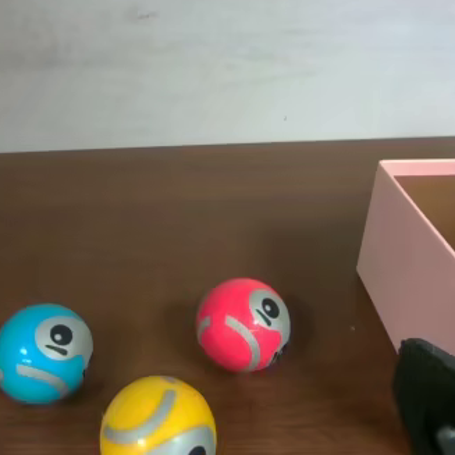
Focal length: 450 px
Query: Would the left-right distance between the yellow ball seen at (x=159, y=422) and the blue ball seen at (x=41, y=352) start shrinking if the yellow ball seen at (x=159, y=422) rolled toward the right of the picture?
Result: no
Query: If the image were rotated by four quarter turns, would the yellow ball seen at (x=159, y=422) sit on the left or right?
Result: left
